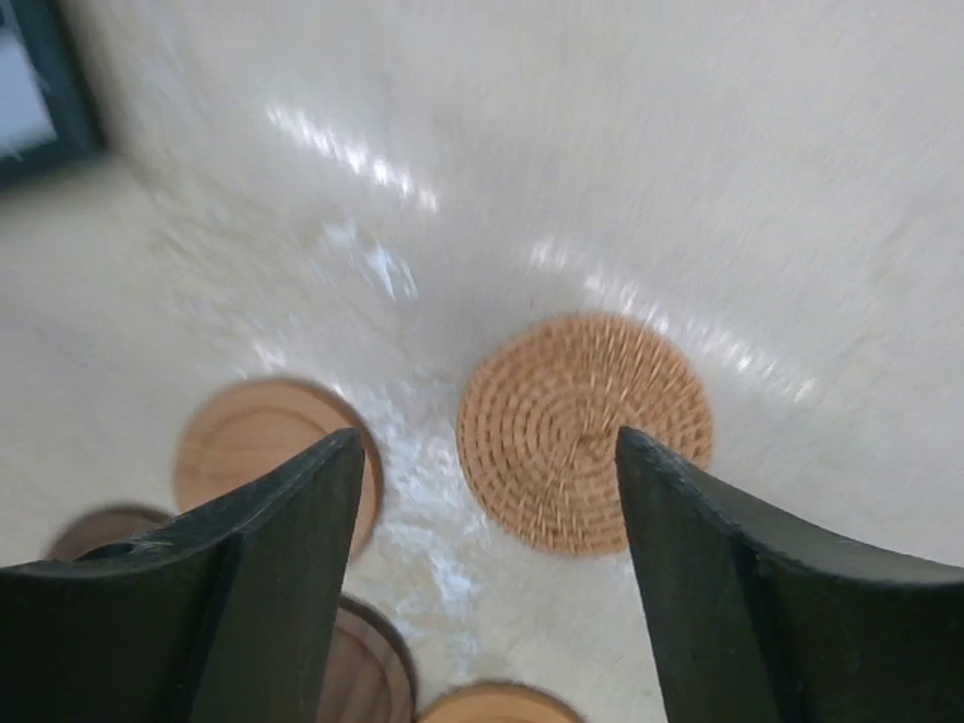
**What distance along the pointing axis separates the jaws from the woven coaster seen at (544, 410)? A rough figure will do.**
6cm

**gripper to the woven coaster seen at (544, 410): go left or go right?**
right

